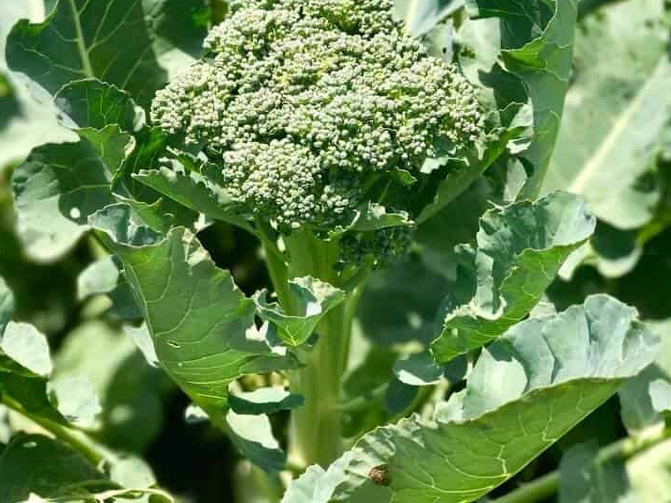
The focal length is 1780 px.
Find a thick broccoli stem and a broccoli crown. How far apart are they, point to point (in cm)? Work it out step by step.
Thick broccoli stem: pixel (319, 360), depth ≈ 73.6 cm
Broccoli crown: pixel (317, 100), depth ≈ 67.2 cm
Offset in the image plane ≈ 10.7 cm
Depth offset = 73.6 - 67.2 = 6.4 cm
Distance = √(offset in the image plane² + depth offset²) = √(10.7² + 6.4²) = 12.5 cm
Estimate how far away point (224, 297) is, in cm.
64.6
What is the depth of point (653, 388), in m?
0.750
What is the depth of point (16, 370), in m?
0.705
